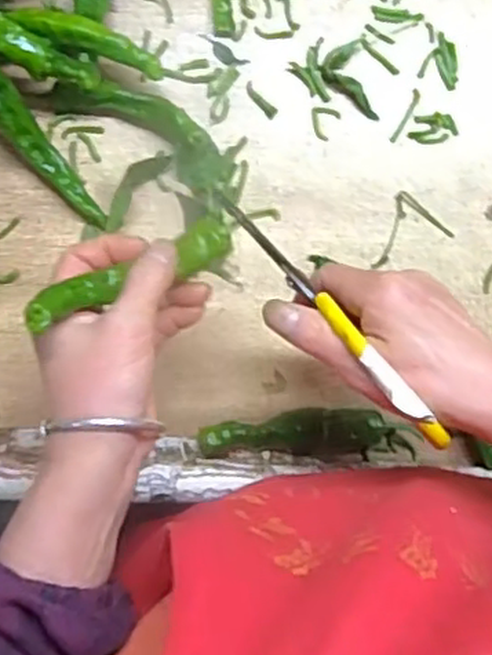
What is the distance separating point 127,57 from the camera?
1.611 feet

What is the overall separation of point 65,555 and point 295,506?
0.11m

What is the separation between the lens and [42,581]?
1.180 ft

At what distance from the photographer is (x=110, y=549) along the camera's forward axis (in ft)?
1.25

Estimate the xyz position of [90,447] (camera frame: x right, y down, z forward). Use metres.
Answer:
(-0.073, 0.055, 0.367)

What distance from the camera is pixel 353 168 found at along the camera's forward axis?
1.741 ft

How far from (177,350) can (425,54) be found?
0.892 ft

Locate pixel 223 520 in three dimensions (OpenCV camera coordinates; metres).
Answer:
(-0.010, 0.085, 0.358)

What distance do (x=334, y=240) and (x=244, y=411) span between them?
0.13m

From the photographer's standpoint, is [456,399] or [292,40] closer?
[456,399]

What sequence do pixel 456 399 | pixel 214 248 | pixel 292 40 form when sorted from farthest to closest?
pixel 292 40, pixel 214 248, pixel 456 399

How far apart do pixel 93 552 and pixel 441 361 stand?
0.18 meters

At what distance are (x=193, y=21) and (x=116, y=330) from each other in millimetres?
267

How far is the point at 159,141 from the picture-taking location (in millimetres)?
529

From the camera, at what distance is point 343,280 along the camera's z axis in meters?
0.40

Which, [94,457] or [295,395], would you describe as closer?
[94,457]

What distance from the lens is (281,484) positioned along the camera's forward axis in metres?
0.43

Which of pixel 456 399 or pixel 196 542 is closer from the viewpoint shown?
pixel 196 542

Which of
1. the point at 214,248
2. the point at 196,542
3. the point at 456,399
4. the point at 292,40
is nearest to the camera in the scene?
the point at 196,542

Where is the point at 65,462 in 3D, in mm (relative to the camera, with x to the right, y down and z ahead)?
(-85, 62, 368)

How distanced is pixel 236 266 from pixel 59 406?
7.56 inches

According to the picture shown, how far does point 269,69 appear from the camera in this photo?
525mm

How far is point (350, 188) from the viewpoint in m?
0.53
